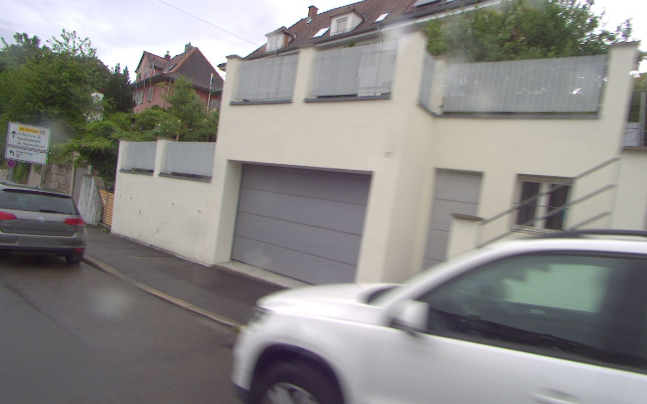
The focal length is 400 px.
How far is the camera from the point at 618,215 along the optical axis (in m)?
4.68

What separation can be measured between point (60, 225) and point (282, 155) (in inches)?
172

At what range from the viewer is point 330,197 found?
7991 mm

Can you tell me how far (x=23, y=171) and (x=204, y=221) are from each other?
32.5m

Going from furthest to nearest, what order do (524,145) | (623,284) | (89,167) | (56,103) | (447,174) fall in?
(56,103) → (89,167) → (447,174) → (524,145) → (623,284)

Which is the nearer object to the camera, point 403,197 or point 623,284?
point 623,284

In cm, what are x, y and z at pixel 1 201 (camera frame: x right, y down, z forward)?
(-567, 1, 751)

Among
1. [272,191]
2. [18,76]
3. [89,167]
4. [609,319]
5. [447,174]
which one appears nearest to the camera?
[609,319]

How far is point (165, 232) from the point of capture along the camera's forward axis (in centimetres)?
1104

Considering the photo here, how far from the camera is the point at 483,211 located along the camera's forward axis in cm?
684

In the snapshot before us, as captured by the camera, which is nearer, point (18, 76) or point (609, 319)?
point (609, 319)

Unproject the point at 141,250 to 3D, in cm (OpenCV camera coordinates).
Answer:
(-467, 121, 1064)

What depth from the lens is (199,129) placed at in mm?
17328

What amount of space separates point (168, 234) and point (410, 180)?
277 inches

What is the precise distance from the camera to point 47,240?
7717 mm

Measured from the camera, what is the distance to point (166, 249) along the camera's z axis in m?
10.9

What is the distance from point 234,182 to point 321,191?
2.53 meters

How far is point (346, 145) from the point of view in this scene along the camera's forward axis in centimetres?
731

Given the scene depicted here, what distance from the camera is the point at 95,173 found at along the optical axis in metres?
17.9

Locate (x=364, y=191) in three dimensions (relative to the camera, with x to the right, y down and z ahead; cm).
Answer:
(76, -20, 750)

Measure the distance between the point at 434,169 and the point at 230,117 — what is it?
4.82 m

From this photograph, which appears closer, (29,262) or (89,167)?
(29,262)

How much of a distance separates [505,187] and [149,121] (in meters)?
27.4
